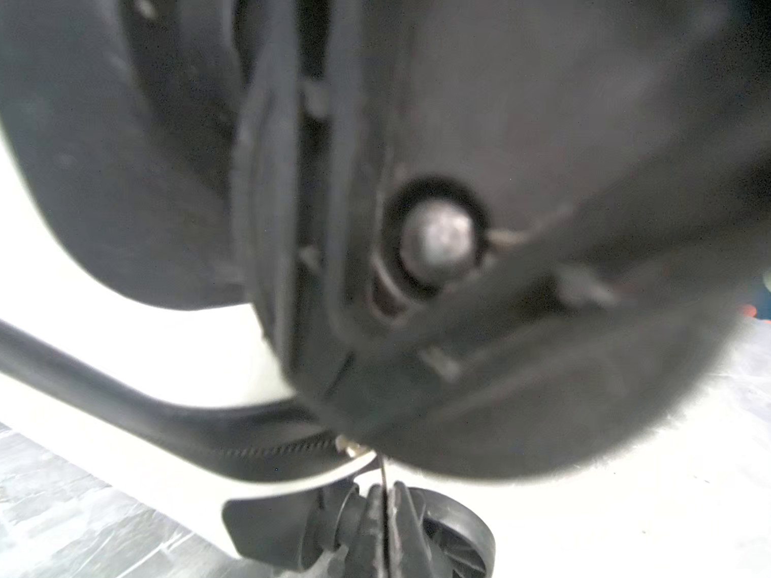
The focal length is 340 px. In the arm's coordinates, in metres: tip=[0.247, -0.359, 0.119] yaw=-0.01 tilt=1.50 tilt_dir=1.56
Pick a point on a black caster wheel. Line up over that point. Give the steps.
Black caster wheel: pixel (455, 539)
Spot straight below the gripper: below the image
Gap right in the image ≈ 0.033 m
Gap up in the image ≈ 0.022 m
Image right, in the arm's axes = (cos(yaw), sin(yaw)) = (cos(-0.01), sin(-0.01)) = (1.000, -0.010)
Image up, in the arm's axes = (-sin(yaw), cos(yaw)) = (0.010, 1.000)
Move = gap right × image right + gap up × image up = 0.033 × (1.000, -0.010) + 0.022 × (0.010, 1.000) = (0.033, 0.022) m
Target = tip + move = (0.247, -0.359) + (0.033, 0.022) = (0.280, -0.337) m
Distance to move = √(0.033² + 0.022²) = 0.040 m
Lined up before the move (within 0.02 m)? 0.040 ≥ 0.02, so no
